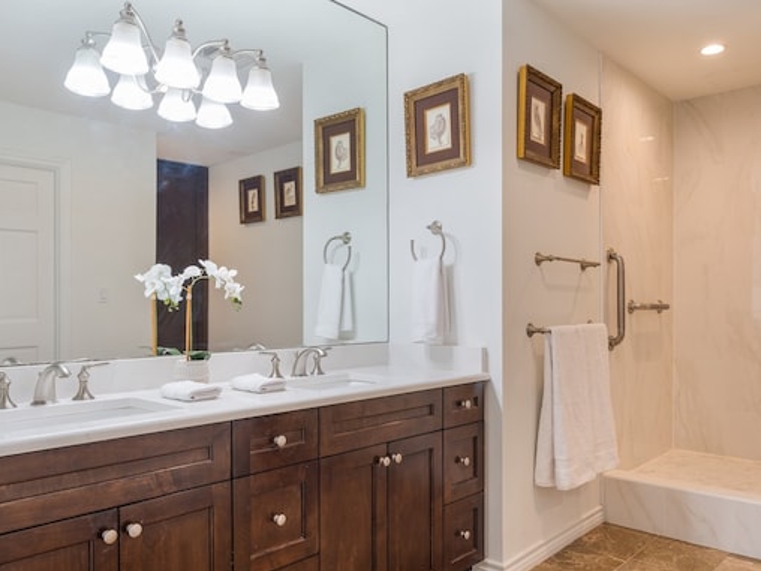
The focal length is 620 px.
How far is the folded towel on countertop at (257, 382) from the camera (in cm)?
197.8
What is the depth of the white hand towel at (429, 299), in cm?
247.1
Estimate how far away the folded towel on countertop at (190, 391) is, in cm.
179.7
